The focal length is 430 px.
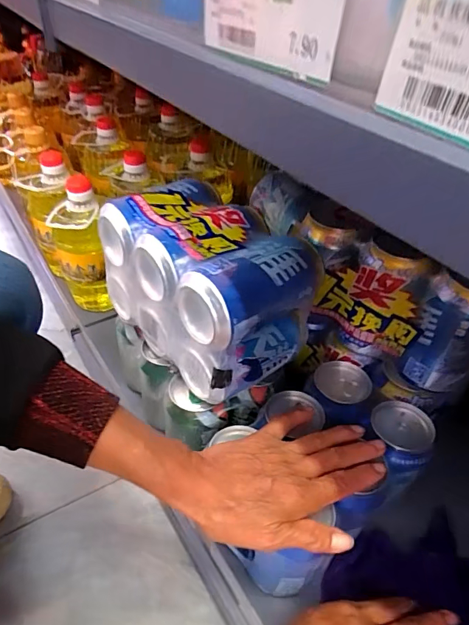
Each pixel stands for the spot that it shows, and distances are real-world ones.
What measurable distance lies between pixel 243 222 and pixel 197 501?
0.770 feet

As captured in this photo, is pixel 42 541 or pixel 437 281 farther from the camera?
pixel 42 541

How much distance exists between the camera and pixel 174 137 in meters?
0.83

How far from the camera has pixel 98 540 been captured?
50.4cm

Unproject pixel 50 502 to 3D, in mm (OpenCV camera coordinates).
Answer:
(-258, 267, 540)

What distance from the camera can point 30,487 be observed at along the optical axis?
0.55m

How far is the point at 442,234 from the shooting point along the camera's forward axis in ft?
0.50

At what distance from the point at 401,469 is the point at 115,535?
36.4 centimetres

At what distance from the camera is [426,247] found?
156 millimetres

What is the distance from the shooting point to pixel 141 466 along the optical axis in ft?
0.91

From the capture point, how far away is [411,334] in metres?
0.40

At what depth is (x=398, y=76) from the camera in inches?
6.60

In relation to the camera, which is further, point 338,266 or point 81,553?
point 81,553

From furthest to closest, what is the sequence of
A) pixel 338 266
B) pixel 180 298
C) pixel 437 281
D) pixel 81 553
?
1. pixel 81 553
2. pixel 338 266
3. pixel 437 281
4. pixel 180 298

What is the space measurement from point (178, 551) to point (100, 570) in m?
0.10

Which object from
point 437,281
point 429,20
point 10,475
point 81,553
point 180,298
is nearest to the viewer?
point 429,20

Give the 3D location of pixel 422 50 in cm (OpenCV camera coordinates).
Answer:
(5.8, -8.1, 15.8)

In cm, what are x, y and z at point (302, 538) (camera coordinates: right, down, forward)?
(4.6, 15.8, 28.1)

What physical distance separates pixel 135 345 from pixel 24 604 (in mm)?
340

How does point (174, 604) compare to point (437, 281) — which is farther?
point (174, 604)

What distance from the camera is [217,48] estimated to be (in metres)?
0.24

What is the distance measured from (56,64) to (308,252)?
97.0cm

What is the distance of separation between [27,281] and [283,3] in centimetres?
28.6
